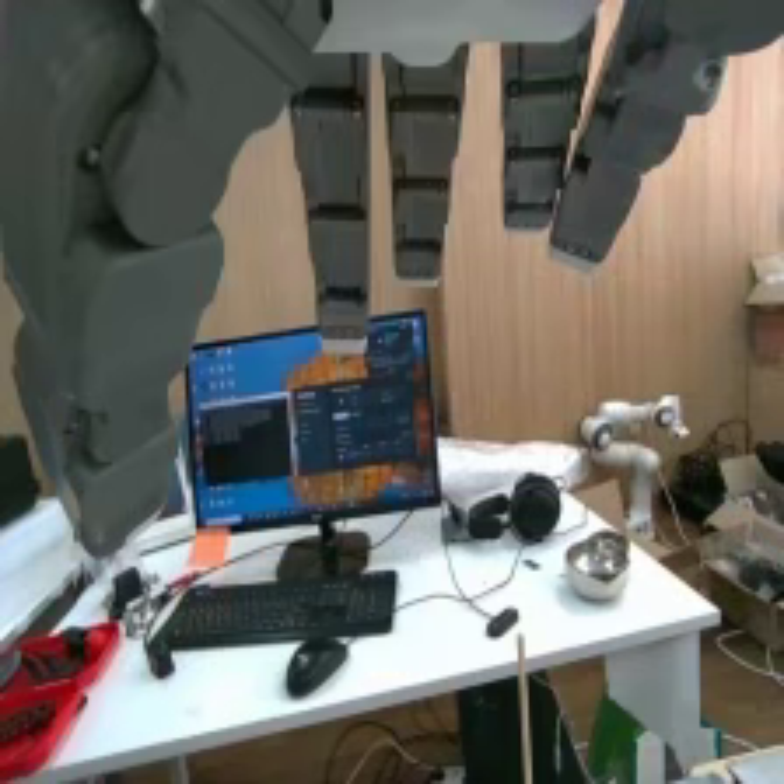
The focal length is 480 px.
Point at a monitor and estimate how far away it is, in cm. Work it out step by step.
Location: (285, 432)
Opposite edges: (191, 435), (431, 411)
Size in the image = sqrt((431 - 191)^2 + (435 - 411)^2) = 241 px
Actual size ≈ 52.8 cm
Depth = focal length * actual size / size in the image = 480 * 52.8 / 241 = 105.2 cm
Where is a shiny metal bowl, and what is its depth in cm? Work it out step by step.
Location: (596, 568)
Opposite edges: (568, 567), (628, 567)
Size in the image = 628 - 568 = 60 px
Actual size ≈ 9.8 cm
Depth = focal length * actual size / size in the image = 480 * 9.8 / 60 = 78.4 cm
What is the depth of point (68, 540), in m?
1.188
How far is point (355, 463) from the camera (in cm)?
103.8
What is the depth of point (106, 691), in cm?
77.0
